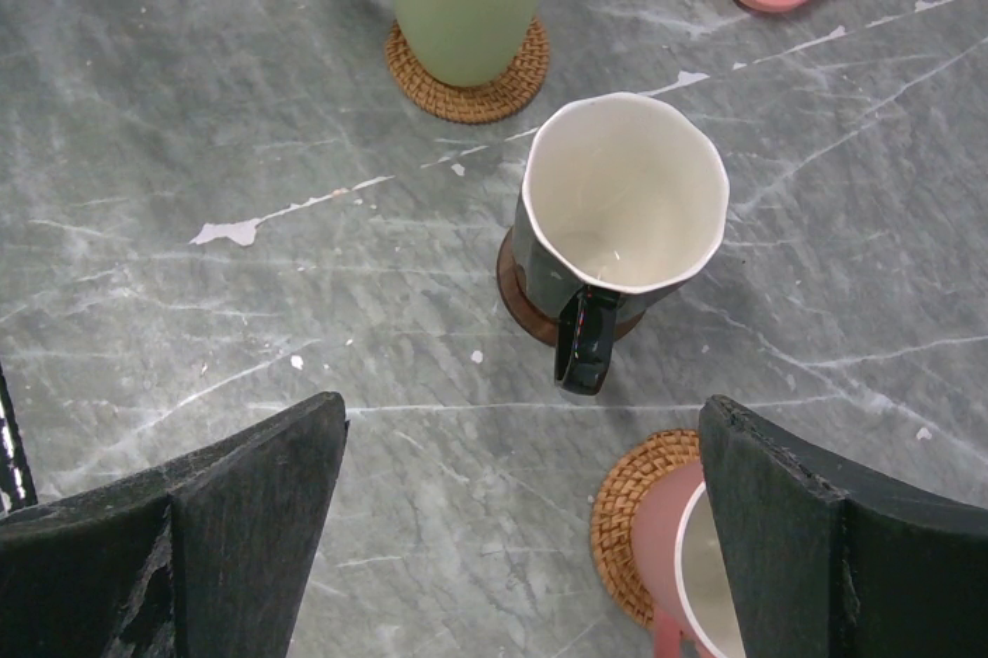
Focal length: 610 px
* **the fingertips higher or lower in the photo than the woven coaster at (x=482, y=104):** Lower.
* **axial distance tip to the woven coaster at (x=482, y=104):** 25.8 cm.
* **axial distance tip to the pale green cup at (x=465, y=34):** 23.0 cm.
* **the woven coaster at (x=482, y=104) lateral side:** Left.
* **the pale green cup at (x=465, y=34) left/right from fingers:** Left 3.5 cm.
